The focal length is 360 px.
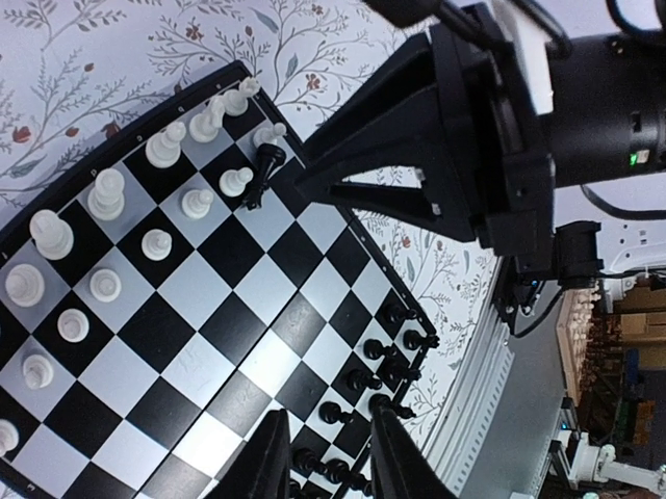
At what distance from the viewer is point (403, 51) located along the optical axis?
12.4cm

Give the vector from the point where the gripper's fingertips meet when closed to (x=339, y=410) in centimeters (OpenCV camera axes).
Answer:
(0.6, 6.0, 12.8)

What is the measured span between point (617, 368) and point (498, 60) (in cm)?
369.2

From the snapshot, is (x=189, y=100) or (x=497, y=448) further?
(x=497, y=448)

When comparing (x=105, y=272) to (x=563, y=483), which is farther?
(x=563, y=483)

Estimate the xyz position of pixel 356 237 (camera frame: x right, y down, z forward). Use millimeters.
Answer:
(19, -5, 261)

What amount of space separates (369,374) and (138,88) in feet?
0.830

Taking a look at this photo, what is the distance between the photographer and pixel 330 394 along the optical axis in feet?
0.752

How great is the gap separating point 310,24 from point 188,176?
0.649 feet

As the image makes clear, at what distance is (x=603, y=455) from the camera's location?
664 millimetres

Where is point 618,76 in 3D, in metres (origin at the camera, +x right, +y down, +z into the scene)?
(0.090, -0.053, 0.077)

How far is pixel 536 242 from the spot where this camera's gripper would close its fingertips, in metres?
0.083

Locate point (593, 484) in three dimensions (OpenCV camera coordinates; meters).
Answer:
(0.749, 0.685, 0.653)

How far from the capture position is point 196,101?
19.1cm

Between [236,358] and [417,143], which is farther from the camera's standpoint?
[236,358]

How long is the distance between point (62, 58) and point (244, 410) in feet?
0.784

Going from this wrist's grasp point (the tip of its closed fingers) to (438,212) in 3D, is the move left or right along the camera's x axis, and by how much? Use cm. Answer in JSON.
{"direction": "right", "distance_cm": 4.1}

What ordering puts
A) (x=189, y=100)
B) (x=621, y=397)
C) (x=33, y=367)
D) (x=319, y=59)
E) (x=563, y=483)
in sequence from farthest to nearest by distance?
(x=621, y=397)
(x=563, y=483)
(x=319, y=59)
(x=189, y=100)
(x=33, y=367)

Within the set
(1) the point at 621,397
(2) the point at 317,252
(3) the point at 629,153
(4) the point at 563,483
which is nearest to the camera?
(3) the point at 629,153

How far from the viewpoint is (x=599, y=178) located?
0.098 meters

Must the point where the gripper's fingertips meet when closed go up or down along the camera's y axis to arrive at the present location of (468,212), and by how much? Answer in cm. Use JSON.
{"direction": "up", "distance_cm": 6.3}

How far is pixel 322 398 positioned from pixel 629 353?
11.383ft

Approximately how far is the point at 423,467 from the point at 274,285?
0.160 m

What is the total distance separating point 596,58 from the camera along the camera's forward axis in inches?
3.18

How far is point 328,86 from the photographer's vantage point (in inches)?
11.19

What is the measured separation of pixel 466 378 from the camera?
37.0cm

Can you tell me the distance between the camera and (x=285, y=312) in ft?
0.705
